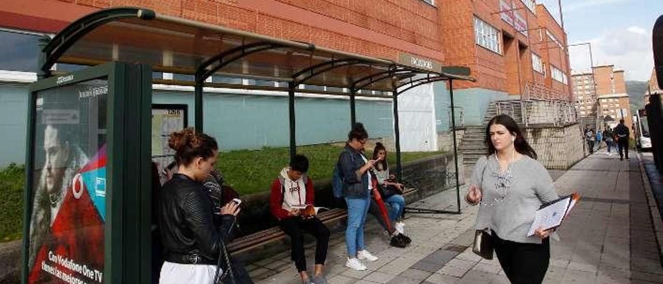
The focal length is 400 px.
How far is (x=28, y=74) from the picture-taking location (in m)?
7.80

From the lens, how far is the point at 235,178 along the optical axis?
739 cm

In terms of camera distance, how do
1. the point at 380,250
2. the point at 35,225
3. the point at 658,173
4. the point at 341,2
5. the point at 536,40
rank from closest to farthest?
the point at 35,225, the point at 380,250, the point at 658,173, the point at 341,2, the point at 536,40

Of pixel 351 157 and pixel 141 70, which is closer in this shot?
pixel 141 70

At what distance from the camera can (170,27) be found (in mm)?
3797

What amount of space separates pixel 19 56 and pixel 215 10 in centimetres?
510

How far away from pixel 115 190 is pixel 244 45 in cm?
239

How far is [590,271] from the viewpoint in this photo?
189 inches

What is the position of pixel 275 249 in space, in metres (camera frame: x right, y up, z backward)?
(-0.81, -1.55, -5.86)

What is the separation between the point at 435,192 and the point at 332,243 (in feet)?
18.0

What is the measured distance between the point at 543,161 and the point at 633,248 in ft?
41.2

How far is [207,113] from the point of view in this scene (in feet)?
36.1

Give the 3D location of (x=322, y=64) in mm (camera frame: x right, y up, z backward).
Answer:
(-133, 1135, -5926)

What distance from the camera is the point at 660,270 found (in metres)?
4.77

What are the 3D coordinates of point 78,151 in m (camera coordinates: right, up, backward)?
(-1.90, -0.07, -3.04)

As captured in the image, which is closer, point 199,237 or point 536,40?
point 199,237

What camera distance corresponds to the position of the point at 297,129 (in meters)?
13.9

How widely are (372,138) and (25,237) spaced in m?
12.1

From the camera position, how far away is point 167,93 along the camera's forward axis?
32.4 ft

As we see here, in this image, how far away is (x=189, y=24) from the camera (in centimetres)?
344

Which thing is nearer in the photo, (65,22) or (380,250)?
(380,250)

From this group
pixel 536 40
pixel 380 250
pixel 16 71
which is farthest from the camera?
pixel 536 40

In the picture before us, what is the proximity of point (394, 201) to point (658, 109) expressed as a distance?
456 centimetres
